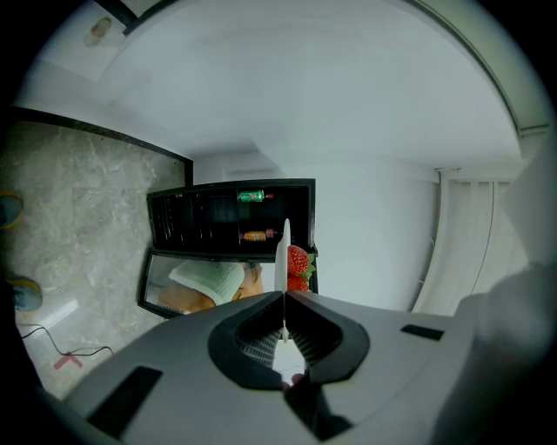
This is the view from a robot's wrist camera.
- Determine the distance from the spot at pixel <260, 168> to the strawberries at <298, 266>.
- 36.6 inches
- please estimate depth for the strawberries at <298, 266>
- 5.3 inches
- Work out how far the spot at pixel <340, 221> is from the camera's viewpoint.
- 38.0 inches
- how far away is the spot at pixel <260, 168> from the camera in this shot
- 36.5 inches
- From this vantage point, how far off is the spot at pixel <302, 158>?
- 35.3 inches
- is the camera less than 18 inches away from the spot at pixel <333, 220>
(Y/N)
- N
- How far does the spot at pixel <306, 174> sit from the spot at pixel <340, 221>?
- 17.4 inches
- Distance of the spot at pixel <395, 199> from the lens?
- 34.9 inches
